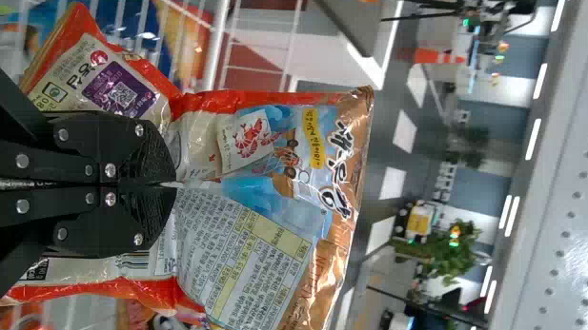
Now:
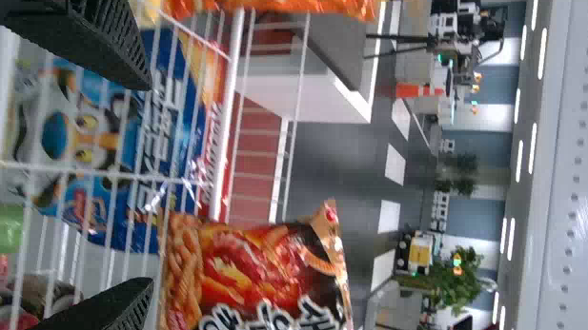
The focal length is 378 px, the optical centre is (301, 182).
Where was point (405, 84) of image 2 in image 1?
[425, 49]
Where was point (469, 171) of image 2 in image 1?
[480, 144]
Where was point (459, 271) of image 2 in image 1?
[456, 243]
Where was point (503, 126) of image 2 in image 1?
[522, 101]
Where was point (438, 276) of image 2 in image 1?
[434, 246]
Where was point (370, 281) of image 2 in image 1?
[366, 246]
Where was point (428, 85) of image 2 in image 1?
[449, 51]
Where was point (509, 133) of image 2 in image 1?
[526, 109]
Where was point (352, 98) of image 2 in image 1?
[363, 63]
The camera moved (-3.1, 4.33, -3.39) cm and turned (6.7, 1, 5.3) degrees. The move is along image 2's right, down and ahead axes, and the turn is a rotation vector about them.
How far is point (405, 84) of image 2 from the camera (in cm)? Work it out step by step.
Match in image 1: (425, 49)
Lens distortion: small
Without the rotation = (425, 49) rotated by (-6.7, -1, -5.3) degrees = (403, 87)
Parallax in y = 87 − 84 = 3 px, too small to triangulate
Depth by eye ≈ 572.6 cm
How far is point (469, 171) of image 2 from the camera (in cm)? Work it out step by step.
Match in image 1: (480, 144)
Lens distortion: small
Without the rotation = (480, 144) rotated by (-6.7, -1, -5.3) degrees = (469, 173)
Parallax in y = 173 − 171 = 2 px, too small to triangulate
Depth by eye ≈ 801.5 cm
